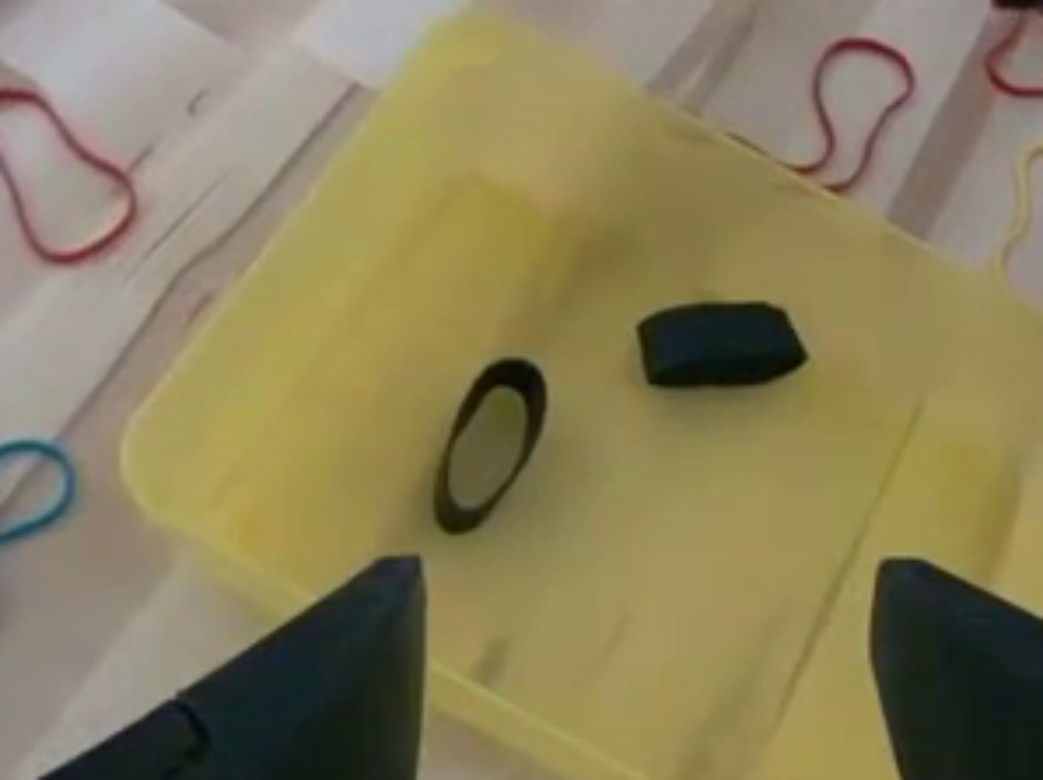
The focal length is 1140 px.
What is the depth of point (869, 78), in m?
0.46
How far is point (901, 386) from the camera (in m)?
0.40
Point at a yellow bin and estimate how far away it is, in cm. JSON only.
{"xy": [537, 208], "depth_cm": 39.7}
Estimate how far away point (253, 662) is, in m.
0.08
